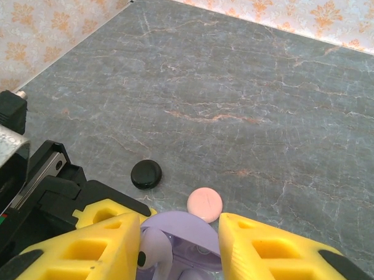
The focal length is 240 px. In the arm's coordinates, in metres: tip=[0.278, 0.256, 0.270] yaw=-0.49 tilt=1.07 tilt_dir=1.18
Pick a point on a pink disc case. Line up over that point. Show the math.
Pink disc case: pixel (205, 204)
Going straight down, the gripper lands at: (190, 238)
Offset right in the image ≈ -0.006 m, ignoring height (the point only appears right of the landing spot because of the viewpoint)
Offset up in the image ≈ 0.085 m
Image right, in the arm's axes = (cos(yaw), sin(yaw)) = (cos(-0.49), sin(-0.49)) = (0.882, -0.471)
Image up, in the arm's axes = (-sin(yaw), cos(yaw)) = (0.471, 0.882)
Move = offset right × image right + offset up × image up = -0.006 × (0.882, -0.471) + 0.085 × (0.471, 0.882) = (0.035, 0.078) m
Target = tip + move = (0.278, 0.256) + (0.035, 0.078) = (0.313, 0.334) m
Distance to move = √(0.035² + 0.078²) = 0.085 m
Lined up already (within 0.02 m)? 0.085 ≥ 0.02, so no
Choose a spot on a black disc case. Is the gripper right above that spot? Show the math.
Black disc case: pixel (146, 173)
Going straight down, the gripper lands at: (190, 238)
Offset right in the image ≈ -0.094 m
Offset up in the image ≈ 0.138 m
Image right, in the arm's axes = (cos(yaw), sin(yaw)) = (cos(-0.49), sin(-0.49)) = (0.882, -0.471)
Image up, in the arm's axes = (-sin(yaw), cos(yaw)) = (0.471, 0.882)
Move = offset right × image right + offset up × image up = -0.094 × (0.882, -0.471) + 0.138 × (0.471, 0.882) = (-0.018, 0.166) m
Target = tip + move = (0.278, 0.256) + (-0.018, 0.166) = (0.260, 0.422) m
Distance to move = √((-0.018)² + 0.166²) = 0.167 m
Lined up (within 0.02 m)? 0.167 ≥ 0.02, so no
